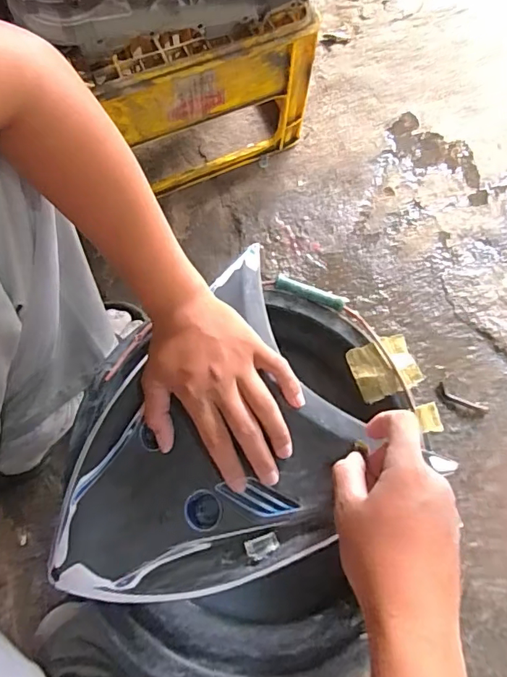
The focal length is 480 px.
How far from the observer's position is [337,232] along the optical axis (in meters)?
0.822

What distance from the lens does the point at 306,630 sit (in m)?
0.498

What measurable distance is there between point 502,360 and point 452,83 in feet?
1.820

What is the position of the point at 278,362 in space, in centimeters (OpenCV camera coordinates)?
(1.9, 1.1, 41.9)

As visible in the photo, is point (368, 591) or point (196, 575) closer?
point (368, 591)

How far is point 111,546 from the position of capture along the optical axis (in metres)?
0.439

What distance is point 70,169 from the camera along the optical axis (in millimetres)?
321

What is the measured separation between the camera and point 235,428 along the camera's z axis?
40.4 centimetres

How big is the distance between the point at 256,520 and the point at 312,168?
24.96 inches

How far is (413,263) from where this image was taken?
80.8 cm

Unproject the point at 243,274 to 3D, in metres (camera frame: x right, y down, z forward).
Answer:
(-0.011, -0.076, 0.499)

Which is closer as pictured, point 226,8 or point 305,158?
point 226,8

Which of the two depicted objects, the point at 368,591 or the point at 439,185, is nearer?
the point at 368,591

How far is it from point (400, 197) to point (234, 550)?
65.0 centimetres

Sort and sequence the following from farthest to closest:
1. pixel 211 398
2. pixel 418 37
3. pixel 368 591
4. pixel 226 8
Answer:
pixel 418 37 → pixel 226 8 → pixel 211 398 → pixel 368 591

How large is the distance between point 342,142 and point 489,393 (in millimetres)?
491

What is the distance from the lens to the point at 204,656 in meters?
0.454

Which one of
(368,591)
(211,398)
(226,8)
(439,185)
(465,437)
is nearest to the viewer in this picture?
(368,591)

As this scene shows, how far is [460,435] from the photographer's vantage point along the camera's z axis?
744 millimetres

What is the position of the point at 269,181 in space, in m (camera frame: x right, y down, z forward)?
(0.030, -0.300, 0.844)

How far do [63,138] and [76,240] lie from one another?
0.204 m

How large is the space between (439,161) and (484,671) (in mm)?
726

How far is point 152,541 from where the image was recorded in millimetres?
436
